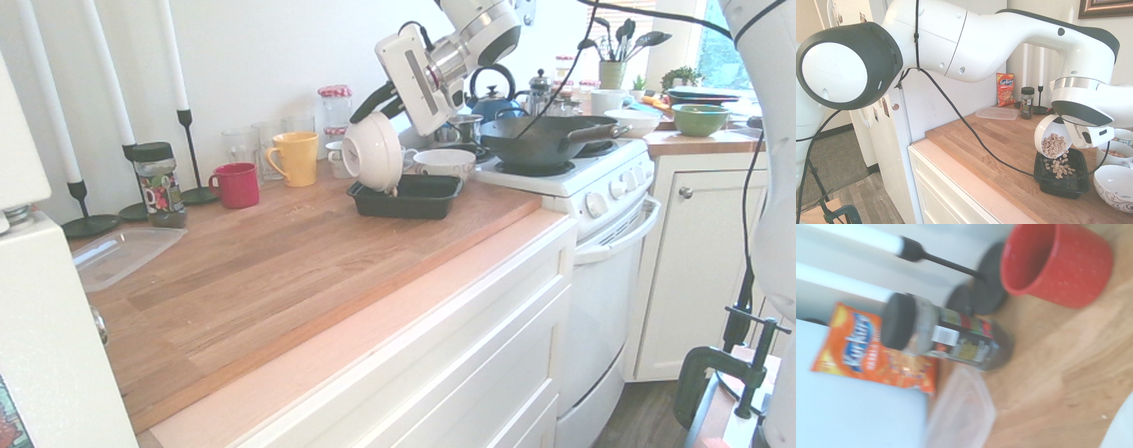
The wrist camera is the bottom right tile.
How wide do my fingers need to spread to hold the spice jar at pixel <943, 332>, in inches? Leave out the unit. 2.3
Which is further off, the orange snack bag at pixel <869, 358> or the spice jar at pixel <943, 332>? orange snack bag
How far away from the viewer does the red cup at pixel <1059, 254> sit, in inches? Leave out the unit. 14.0
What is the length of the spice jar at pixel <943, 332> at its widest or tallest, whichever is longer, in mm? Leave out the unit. 165
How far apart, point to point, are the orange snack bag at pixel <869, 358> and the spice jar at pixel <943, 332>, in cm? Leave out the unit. 26.0
